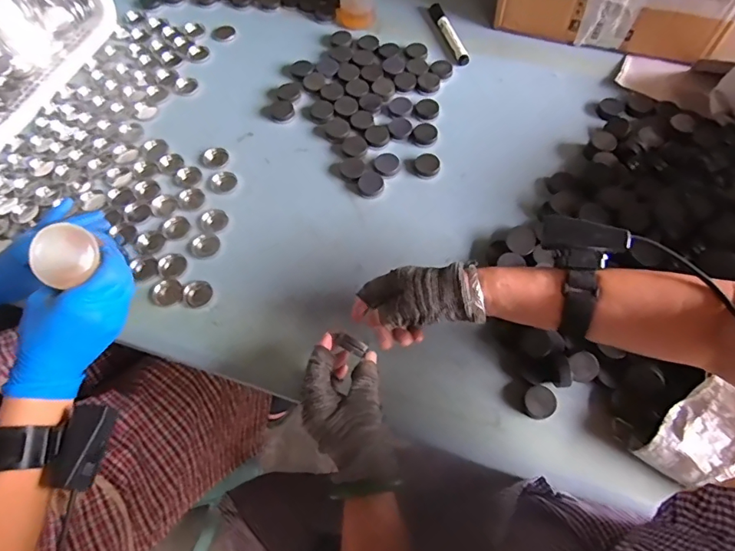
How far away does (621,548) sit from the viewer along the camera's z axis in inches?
11.10

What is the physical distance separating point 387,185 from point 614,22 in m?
0.42

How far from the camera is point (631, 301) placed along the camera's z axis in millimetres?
385

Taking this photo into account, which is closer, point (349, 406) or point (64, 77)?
point (349, 406)

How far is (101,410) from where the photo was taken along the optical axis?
42.5 cm

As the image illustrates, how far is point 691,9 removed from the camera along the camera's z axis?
0.62m

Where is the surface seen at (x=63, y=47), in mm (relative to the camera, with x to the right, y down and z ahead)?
(-472, -353, 713)

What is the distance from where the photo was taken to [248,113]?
0.67m

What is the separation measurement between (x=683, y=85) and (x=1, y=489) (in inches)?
36.70

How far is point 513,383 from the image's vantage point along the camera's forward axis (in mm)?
489

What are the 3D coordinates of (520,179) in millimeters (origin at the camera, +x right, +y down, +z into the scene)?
(205, -128, 616)

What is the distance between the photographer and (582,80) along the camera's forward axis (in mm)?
682

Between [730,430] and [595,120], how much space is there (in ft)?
1.40

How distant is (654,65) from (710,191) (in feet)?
0.91

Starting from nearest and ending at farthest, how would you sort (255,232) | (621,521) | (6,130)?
(621,521) < (255,232) < (6,130)

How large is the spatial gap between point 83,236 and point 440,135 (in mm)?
450

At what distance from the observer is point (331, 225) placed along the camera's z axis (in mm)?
586

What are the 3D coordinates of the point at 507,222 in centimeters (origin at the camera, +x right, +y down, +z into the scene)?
(17.7, -6.6, 58.1)

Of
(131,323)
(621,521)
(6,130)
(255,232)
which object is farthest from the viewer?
(6,130)

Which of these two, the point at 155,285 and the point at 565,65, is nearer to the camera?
the point at 155,285

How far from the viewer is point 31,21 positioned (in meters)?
0.69

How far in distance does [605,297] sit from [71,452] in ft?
1.58

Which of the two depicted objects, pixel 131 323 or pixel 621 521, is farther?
pixel 131 323
